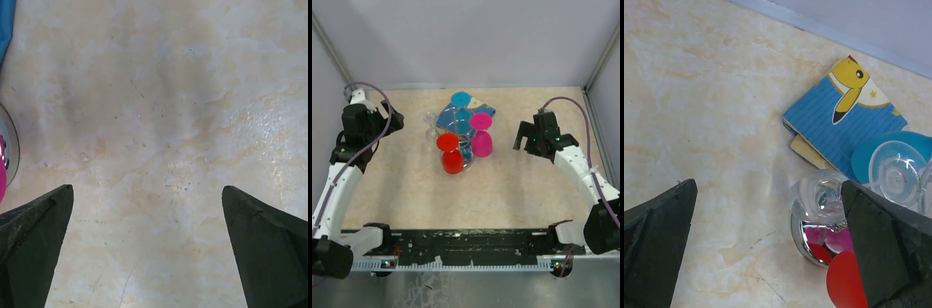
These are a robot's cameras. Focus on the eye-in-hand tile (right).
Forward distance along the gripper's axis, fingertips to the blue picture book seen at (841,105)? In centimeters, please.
The blue picture book seen at (841,105) is 31.2 centimeters ahead.
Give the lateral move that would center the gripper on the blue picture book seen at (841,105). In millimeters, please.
Maybe 142 millimeters right.
